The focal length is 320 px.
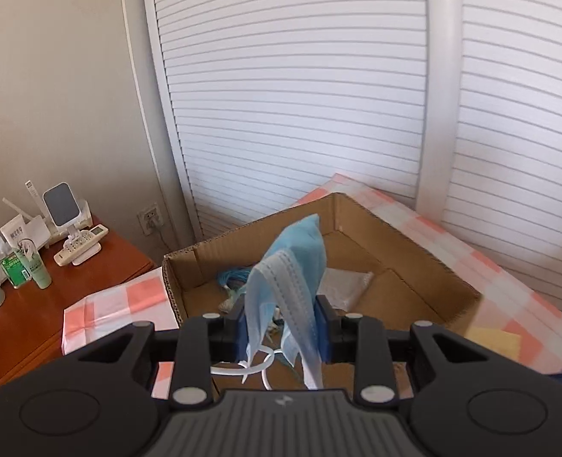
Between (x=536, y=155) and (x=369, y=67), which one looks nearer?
(x=536, y=155)

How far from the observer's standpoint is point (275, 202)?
79.6 cm

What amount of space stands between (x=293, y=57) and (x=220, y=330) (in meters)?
0.573

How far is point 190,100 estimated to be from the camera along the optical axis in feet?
2.607

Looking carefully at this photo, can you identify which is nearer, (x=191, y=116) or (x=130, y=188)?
(x=191, y=116)

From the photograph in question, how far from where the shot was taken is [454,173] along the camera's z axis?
439 millimetres

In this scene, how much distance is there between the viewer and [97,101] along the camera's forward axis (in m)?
0.728

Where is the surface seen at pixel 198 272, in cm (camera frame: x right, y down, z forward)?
(-10.2, 5.5, 38.4)

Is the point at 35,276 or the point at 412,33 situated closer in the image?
the point at 412,33

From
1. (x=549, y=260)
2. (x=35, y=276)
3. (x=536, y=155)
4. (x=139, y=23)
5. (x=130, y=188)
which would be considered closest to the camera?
(x=536, y=155)

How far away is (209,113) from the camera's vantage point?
77.3 centimetres

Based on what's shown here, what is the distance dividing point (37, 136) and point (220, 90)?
0.502m

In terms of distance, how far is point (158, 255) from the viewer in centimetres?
107.4

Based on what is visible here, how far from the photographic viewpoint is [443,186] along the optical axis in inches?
18.11

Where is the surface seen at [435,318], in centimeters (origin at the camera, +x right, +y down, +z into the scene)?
(17.0, 9.9, 31.2)

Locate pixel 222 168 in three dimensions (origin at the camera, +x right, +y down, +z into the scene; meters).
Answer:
(-0.160, -0.164, 0.859)

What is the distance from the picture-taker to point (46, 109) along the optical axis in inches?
24.39

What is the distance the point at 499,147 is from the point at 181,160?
86.8 centimetres

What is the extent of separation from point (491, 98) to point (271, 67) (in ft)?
1.379

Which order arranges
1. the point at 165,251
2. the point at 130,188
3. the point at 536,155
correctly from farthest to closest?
the point at 165,251 → the point at 130,188 → the point at 536,155

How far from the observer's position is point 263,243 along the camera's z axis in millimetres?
415

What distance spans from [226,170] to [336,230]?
0.480 m

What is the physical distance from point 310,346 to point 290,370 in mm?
186
